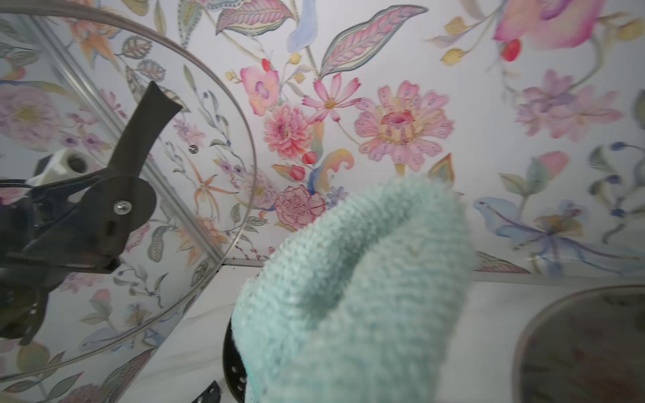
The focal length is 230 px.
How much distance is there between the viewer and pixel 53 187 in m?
0.208

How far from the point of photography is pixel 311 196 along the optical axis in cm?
53.0

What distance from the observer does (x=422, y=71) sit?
31.9cm

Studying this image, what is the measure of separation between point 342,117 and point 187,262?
0.700 metres

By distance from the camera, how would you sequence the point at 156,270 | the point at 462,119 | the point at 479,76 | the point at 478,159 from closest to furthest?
the point at 479,76 < the point at 462,119 < the point at 478,159 < the point at 156,270

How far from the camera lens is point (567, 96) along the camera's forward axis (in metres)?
0.277

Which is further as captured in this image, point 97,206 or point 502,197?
point 502,197

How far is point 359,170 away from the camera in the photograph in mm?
446

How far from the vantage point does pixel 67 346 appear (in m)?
0.529

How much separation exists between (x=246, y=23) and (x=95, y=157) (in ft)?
1.863

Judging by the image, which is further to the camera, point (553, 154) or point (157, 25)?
point (157, 25)

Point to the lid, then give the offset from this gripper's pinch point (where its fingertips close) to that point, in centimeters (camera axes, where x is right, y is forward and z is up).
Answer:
(195, 175), offset (-34.0, 54.4, 9.8)

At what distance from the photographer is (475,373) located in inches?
12.47

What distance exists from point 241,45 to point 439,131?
360mm

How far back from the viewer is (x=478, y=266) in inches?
17.66

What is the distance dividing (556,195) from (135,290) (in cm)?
96.7

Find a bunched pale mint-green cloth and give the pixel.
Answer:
(359, 296)

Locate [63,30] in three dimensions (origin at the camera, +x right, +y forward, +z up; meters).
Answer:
(-0.593, 0.528, 0.358)

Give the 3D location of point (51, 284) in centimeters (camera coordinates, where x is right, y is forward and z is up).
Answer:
(-25.4, 21.7, -8.2)
